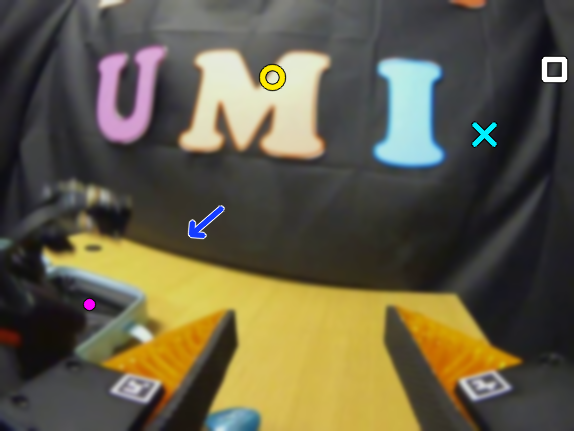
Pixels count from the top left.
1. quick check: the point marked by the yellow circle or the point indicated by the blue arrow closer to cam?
point marked by the yellow circle
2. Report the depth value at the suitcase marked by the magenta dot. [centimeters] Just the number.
45.9
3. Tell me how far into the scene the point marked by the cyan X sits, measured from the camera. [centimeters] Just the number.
63.6
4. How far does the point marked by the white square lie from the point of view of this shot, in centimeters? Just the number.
55.6
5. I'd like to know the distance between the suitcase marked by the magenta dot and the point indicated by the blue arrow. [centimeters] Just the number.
38.9
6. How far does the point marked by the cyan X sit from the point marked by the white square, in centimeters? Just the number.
44.3
